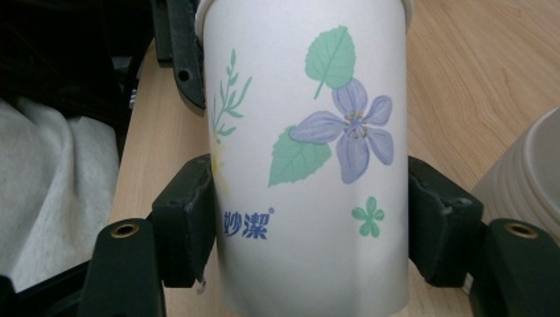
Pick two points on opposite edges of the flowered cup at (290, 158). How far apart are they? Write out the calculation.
Actual span ≈ 5.1 cm
Opposite edges: (213, 158), (406, 158)
Span in pixels = 406 - 213 = 193 px
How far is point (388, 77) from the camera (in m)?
0.072
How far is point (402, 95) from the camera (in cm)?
7.6
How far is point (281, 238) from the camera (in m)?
0.068
